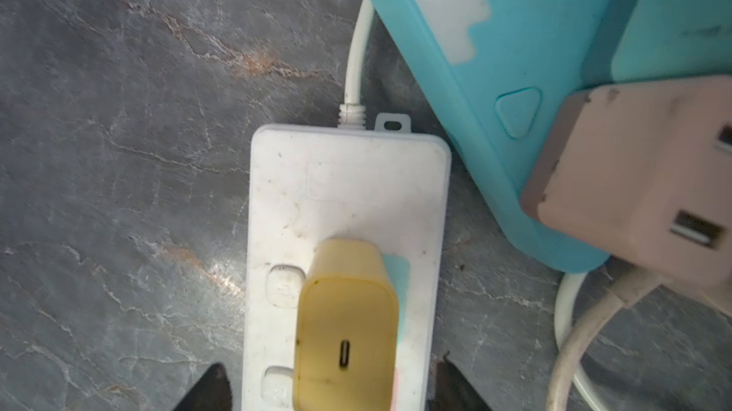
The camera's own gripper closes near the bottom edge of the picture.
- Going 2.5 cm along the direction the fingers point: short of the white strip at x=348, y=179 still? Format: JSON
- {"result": true}
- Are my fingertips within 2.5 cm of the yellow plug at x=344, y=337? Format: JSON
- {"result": true}
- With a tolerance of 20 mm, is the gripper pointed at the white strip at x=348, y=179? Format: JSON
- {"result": false}
